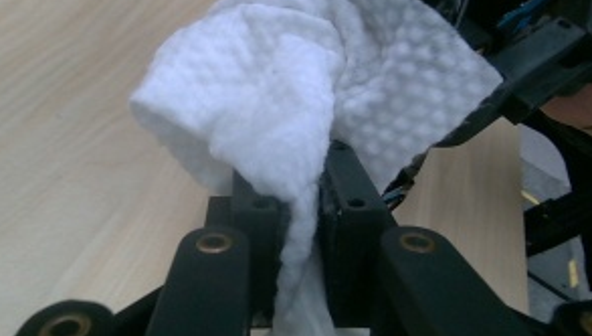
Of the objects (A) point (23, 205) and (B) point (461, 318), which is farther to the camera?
(A) point (23, 205)

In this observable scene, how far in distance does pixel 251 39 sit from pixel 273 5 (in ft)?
0.03

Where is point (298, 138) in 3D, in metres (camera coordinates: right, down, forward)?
(0.000, -0.006, 0.087)

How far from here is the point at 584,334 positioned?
0.194 ft

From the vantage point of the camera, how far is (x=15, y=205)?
169 millimetres

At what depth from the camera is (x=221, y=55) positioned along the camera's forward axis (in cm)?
9.7

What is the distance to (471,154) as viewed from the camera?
348mm

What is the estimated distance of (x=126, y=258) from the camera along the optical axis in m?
0.18

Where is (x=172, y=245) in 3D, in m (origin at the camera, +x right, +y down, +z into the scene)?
(-0.056, 0.035, 0.194)

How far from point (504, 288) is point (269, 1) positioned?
0.826ft

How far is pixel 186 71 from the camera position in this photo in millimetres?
96

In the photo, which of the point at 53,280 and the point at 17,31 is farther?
the point at 17,31

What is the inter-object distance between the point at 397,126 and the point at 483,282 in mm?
40

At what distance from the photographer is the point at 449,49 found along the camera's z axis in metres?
0.09

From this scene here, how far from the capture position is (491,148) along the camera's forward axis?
36.7 centimetres

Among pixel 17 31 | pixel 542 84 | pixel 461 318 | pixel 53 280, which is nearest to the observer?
pixel 461 318

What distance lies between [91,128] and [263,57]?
0.14m

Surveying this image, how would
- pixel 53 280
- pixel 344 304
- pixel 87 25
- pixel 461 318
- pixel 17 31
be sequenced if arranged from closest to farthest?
pixel 461 318, pixel 344 304, pixel 53 280, pixel 17 31, pixel 87 25

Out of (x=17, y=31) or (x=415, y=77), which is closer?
(x=415, y=77)

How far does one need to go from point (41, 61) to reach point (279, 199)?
0.608 feet

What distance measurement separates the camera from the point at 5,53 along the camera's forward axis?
200mm

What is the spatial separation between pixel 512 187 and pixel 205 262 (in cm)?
33.5

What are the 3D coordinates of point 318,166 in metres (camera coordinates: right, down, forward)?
(0.004, 0.000, 0.089)
